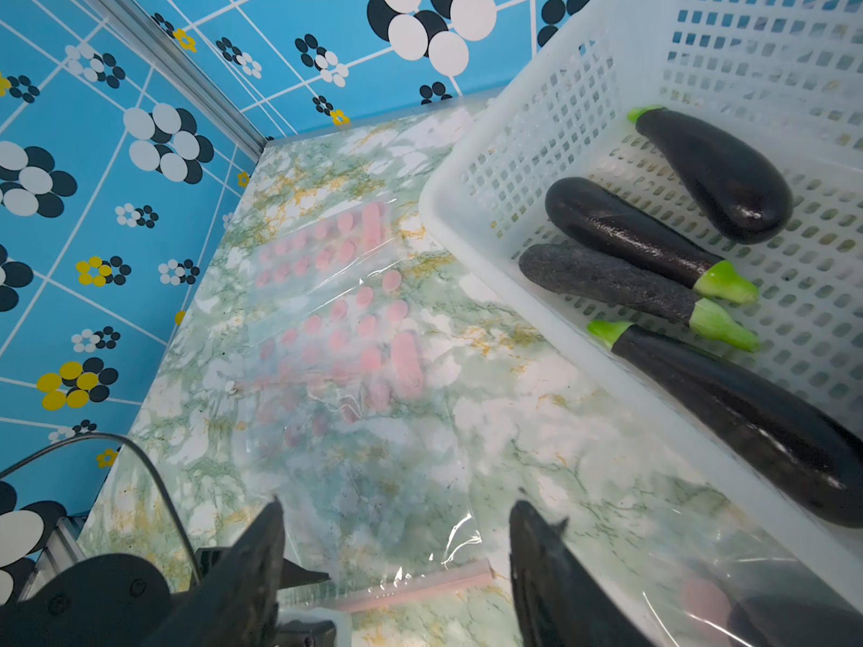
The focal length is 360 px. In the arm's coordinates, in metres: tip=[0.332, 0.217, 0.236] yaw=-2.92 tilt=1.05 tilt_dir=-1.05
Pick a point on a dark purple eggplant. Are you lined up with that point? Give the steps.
Dark purple eggplant: pixel (587, 212)
Going straight down, the gripper lands at: (529, 532)
Offset right in the image ≈ 0.091 m
Offset up in the image ≈ 0.211 m
Image right, in the arm's axes = (cos(yaw), sin(yaw)) = (cos(-2.92), sin(-2.92)) = (-0.976, -0.220)
Image up, in the arm's axes = (-sin(yaw), cos(yaw)) = (0.220, -0.976)
Move = offset right × image right + offset up × image up = 0.091 × (-0.976, -0.220) + 0.211 × (0.220, -0.976) = (-0.042, -0.226) m
Target = tip + move = (0.332, 0.217) + (-0.042, -0.226) = (0.290, -0.009) m
Distance to move = √((-0.042)² + (-0.226)²) = 0.230 m
Lined up (within 0.02 m)? 0.230 ≥ 0.02, so no
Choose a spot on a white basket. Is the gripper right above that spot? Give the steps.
White basket: pixel (771, 68)
Going straight down, the gripper lands at: (529, 532)
Offset right in the image ≈ 0.227 m
Offset up in the image ≈ 0.274 m
Image right, in the arm's axes = (cos(yaw), sin(yaw)) = (cos(-2.92), sin(-2.92)) = (-0.976, -0.220)
Image up, in the arm's axes = (-sin(yaw), cos(yaw)) = (0.220, -0.976)
Move = offset right × image right + offset up × image up = 0.227 × (-0.976, -0.220) + 0.274 × (0.220, -0.976) = (-0.161, -0.317) m
Target = tip + move = (0.332, 0.217) + (-0.161, -0.317) = (0.171, -0.100) m
Distance to move = √((-0.161)² + (-0.317)²) = 0.356 m
Lined up (within 0.02 m)? 0.356 ≥ 0.02, so no
